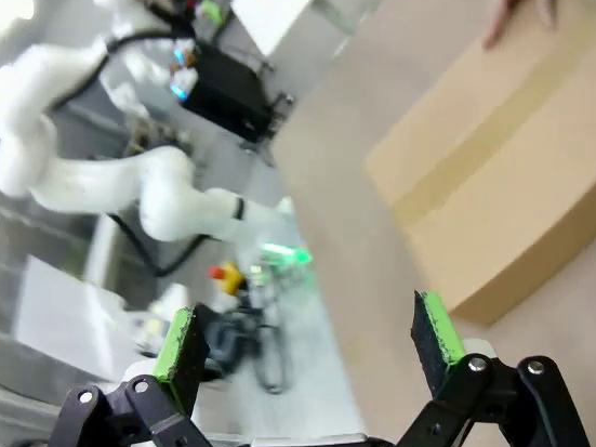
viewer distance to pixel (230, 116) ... 101.2 in
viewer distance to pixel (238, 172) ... 118.4 in
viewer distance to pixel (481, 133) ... 15.0 in
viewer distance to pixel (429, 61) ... 24.5 in
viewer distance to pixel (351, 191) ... 26.6 in
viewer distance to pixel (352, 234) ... 25.2 in
